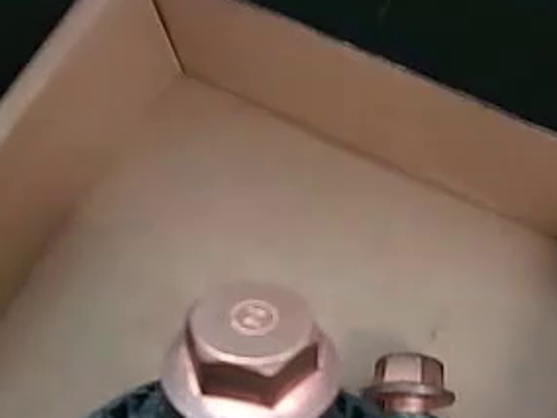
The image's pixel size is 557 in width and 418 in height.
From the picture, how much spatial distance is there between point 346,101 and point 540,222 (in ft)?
0.192

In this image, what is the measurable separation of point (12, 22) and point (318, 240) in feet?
0.402

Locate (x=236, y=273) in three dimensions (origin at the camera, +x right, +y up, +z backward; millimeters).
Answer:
(-11, -17, -233)

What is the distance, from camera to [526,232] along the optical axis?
23.1 centimetres

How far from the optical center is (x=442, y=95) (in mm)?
210

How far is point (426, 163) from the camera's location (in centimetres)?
23.4

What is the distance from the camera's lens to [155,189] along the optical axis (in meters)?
0.244

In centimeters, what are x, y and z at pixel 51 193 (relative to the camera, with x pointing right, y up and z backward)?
(-5.9, 0.4, -23.1)

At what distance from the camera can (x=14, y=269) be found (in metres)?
0.230

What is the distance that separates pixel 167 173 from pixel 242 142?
0.073ft

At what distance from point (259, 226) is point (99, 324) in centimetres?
4.9

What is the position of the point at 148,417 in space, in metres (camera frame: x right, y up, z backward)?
(-0.017, -0.028, -0.118)

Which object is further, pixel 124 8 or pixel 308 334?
pixel 124 8

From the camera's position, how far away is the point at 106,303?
9.16 inches

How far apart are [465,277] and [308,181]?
0.161ft

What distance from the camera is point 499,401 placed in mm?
214

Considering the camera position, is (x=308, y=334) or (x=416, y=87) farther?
(x=416, y=87)

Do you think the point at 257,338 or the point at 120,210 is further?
the point at 120,210

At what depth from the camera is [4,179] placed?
8.40 inches

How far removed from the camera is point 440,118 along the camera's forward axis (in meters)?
0.217
